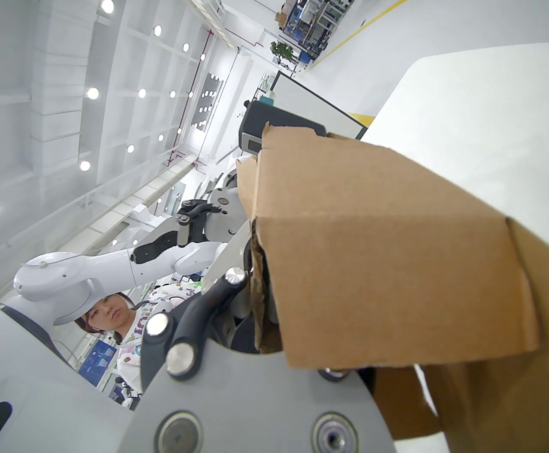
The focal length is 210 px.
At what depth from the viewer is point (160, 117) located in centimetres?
522.6

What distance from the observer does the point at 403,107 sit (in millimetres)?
377

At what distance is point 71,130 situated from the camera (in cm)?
341.5

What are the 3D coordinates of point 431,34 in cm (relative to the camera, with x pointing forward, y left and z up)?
(126.3, -108.7, 120.4)

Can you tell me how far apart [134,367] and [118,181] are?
5238mm

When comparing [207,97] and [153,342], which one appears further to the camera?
[207,97]

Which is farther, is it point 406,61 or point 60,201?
point 60,201

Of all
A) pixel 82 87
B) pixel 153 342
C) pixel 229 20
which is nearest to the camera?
pixel 153 342

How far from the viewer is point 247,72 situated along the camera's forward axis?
5073 millimetres

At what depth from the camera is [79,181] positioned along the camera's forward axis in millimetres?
3884

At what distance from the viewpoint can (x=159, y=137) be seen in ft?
18.151

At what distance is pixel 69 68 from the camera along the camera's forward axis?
2.956m

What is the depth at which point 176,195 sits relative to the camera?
568.6 centimetres

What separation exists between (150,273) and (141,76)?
17.858 ft

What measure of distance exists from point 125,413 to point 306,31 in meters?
5.506

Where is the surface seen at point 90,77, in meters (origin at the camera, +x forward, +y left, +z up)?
(3.434, 3.336, 2.457)

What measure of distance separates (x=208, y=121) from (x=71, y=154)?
327.0 cm

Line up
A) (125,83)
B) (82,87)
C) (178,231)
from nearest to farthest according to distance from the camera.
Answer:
(178,231) → (82,87) → (125,83)

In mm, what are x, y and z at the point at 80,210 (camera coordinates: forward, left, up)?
(3982, 3965, 21)

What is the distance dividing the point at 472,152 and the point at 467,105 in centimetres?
8.2

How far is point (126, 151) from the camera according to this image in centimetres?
465.3

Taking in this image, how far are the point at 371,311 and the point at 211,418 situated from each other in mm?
49

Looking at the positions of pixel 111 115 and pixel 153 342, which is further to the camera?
pixel 111 115
